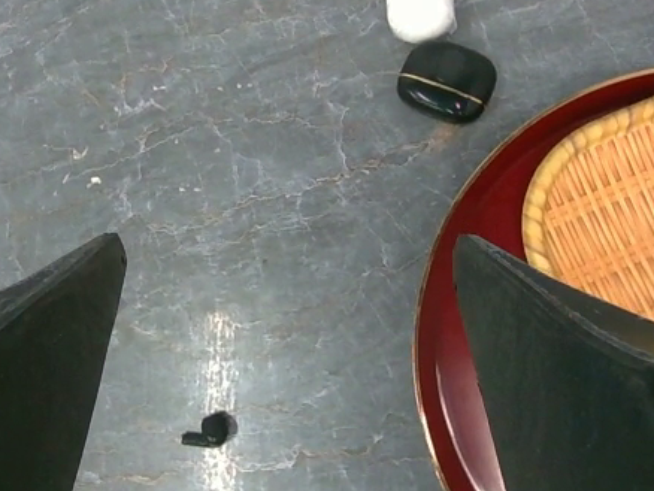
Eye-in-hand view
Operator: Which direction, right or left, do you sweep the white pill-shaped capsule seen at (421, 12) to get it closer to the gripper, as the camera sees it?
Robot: Left
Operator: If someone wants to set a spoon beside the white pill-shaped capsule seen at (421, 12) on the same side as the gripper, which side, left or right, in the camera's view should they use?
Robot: Left
